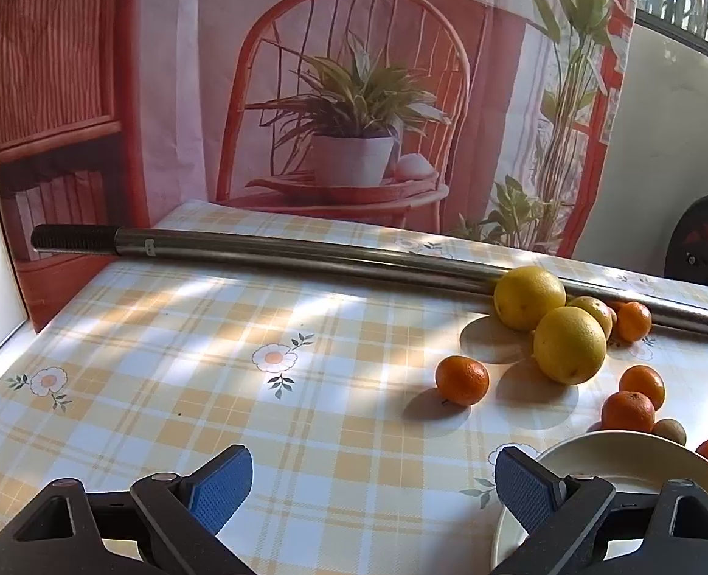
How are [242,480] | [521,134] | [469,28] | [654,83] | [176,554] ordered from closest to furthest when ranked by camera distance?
[176,554] < [242,480] < [469,28] < [521,134] < [654,83]

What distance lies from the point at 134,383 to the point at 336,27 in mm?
527

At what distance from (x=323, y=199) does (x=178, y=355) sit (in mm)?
441

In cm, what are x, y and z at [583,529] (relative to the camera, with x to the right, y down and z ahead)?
(4.3, 4.4, 6.8)

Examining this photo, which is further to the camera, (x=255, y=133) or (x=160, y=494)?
(x=255, y=133)

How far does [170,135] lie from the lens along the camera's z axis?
1.758 ft

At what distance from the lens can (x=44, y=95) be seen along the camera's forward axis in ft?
1.360

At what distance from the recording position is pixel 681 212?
1.285 metres

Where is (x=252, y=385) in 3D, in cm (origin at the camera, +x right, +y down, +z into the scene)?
(-6.4, 6.0, 27.7)

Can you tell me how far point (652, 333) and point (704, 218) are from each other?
109.3 cm

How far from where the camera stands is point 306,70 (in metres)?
0.576

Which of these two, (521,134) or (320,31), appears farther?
(521,134)

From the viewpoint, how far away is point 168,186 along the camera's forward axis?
22.28 inches

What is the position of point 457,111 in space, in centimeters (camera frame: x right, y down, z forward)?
(17.2, -30.6, 72.6)

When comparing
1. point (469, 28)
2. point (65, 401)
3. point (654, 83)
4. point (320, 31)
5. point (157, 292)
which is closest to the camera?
point (65, 401)

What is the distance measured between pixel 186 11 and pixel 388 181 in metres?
0.411

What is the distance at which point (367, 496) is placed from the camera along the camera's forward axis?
213 mm

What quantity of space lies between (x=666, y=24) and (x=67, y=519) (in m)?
1.786

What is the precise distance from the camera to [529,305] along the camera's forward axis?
332mm

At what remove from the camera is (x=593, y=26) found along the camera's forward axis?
750mm

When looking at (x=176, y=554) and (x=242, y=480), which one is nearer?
(x=176, y=554)

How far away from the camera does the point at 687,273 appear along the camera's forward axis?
114.4 centimetres

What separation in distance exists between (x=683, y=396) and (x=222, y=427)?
0.355 meters
